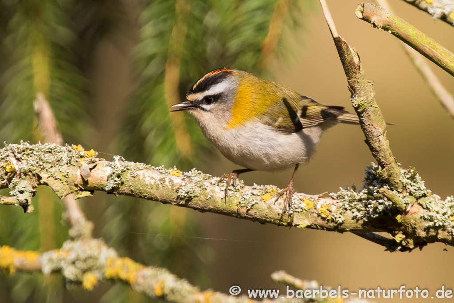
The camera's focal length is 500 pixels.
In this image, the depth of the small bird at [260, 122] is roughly 9.1 inches.
